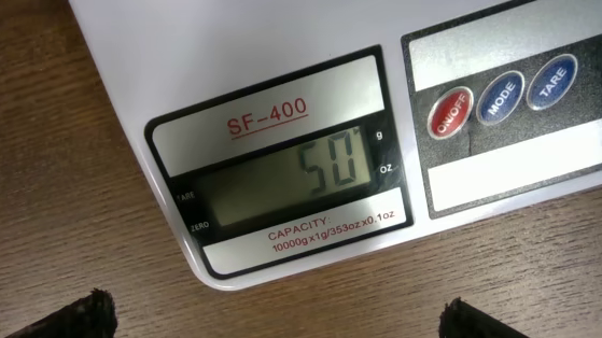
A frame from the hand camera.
Prompt: Sideways move to line up with the scale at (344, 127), please. Give it in m. Roughly is fine.
Response: right: 0.02m

Prompt: how far till the fingertips are even with the scale
Give it in m. Roughly is fine.
Response: 0.03m

Prompt: Up or down relative to the camera picture to get the arm pointing at the scale?
Response: up

